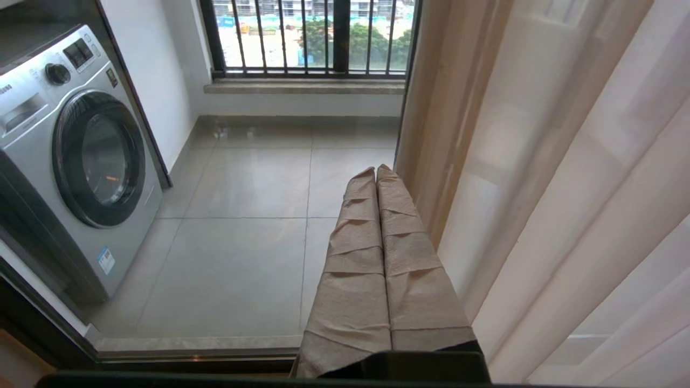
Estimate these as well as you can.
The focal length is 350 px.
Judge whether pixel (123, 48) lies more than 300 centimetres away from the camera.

no

